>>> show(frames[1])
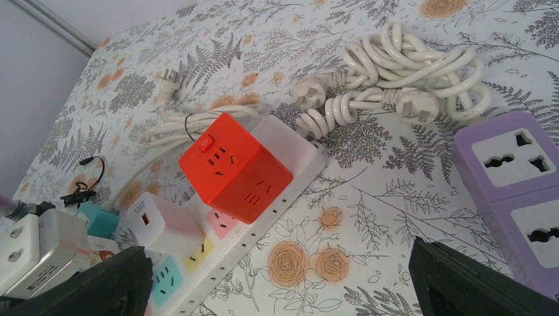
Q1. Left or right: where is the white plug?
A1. left

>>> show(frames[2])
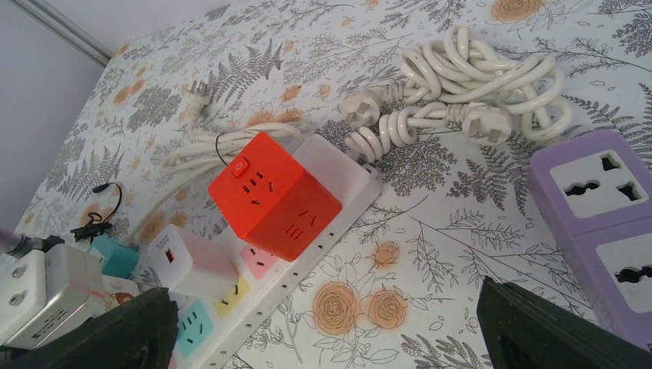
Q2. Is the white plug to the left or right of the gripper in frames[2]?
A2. left

